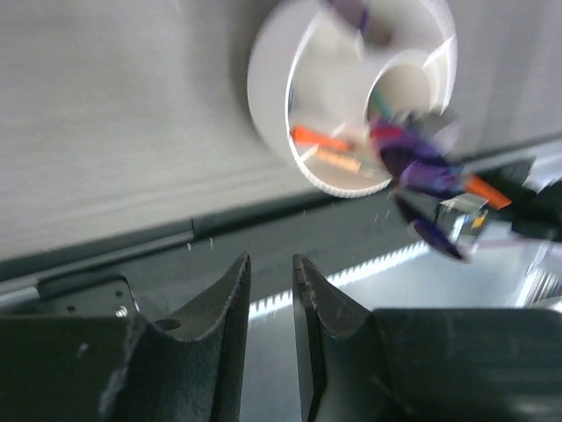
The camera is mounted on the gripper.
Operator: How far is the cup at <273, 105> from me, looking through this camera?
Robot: approx. 24.0 cm
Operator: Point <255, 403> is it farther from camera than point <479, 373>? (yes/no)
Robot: yes
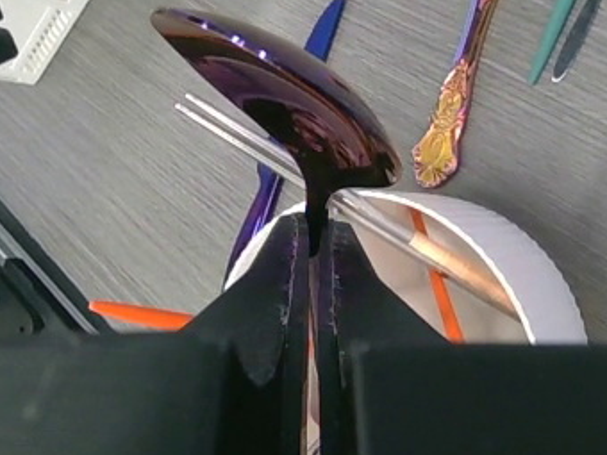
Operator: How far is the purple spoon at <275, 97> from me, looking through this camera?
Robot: approx. 11.7 cm
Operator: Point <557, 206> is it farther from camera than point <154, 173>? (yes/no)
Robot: no
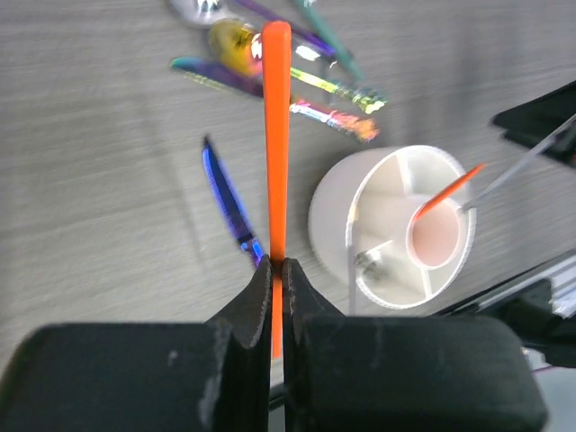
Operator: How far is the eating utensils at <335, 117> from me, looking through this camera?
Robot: approx. 37.6 cm
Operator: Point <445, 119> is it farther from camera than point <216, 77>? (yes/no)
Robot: yes
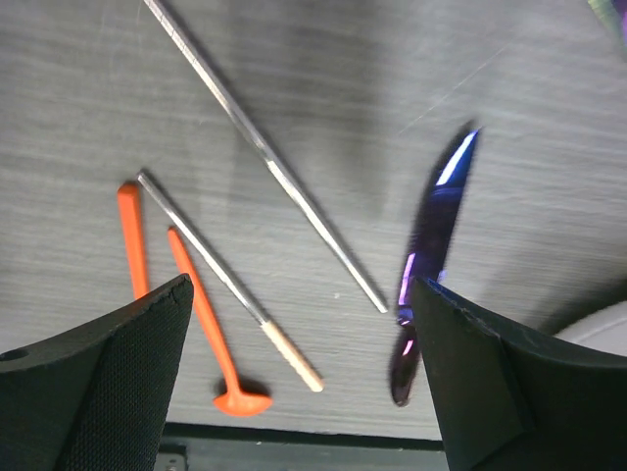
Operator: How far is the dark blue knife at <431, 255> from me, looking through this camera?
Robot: approx. 18.2 cm
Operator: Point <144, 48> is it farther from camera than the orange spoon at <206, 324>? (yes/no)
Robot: no
